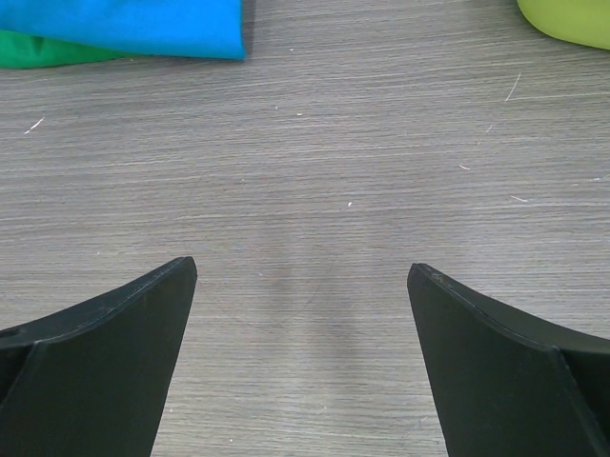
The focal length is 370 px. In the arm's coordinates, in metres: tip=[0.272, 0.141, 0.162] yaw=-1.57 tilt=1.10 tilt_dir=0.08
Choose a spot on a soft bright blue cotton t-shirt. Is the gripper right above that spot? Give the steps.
Soft bright blue cotton t-shirt: at (162, 28)
Going straight down, the gripper lands at: (331, 292)
Gap right in the picture ≈ -0.139 m
Gap up in the picture ≈ 0.218 m
Picture right, in the arm's axes = (cos(yaw), sin(yaw)) = (cos(-1.57), sin(-1.57)) = (0.001, -1.000)
Picture up, in the arm's axes = (-sin(yaw), cos(yaw)) = (1.000, 0.001)
Move = gap right × picture right + gap up × picture up = -0.139 × (0.001, -1.000) + 0.218 × (1.000, 0.001) = (0.218, 0.139) m
Target = tip + move = (0.272, 0.141) + (0.218, 0.139) = (0.490, 0.280) m
Length of the move = √(0.218² + 0.139²) = 0.259 m
Lined up (within 0.02 m)? 0.259 ≥ 0.02, so no
